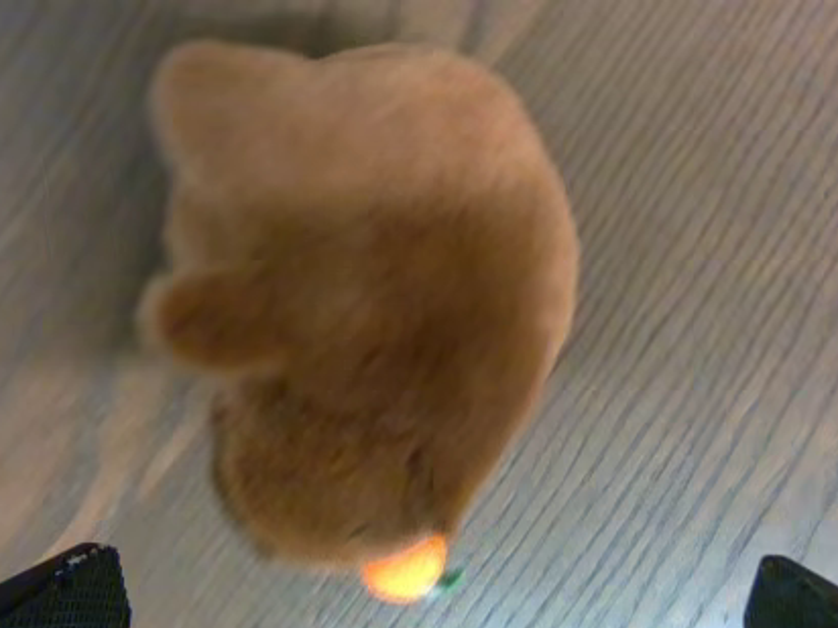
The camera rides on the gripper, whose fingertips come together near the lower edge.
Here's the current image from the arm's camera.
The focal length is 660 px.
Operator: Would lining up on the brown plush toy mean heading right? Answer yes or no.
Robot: no
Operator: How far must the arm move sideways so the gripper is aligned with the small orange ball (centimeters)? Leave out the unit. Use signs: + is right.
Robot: -0.7
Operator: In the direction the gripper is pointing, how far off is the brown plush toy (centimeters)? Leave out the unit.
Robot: 4.4
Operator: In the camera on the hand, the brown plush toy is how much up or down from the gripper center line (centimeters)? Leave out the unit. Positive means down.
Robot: -3.2
